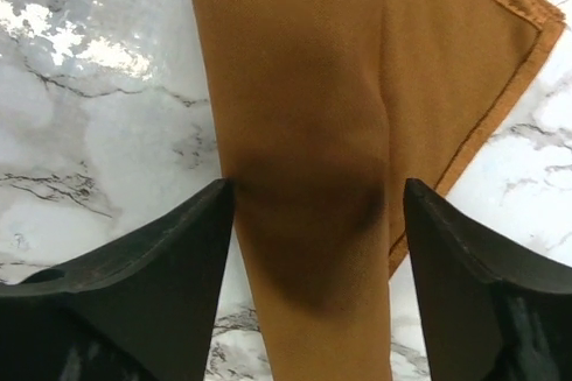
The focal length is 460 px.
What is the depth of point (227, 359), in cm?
19.7
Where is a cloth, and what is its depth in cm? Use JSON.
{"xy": [372, 41], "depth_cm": 14.7}
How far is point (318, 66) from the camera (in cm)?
13.9
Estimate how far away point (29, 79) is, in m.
0.142
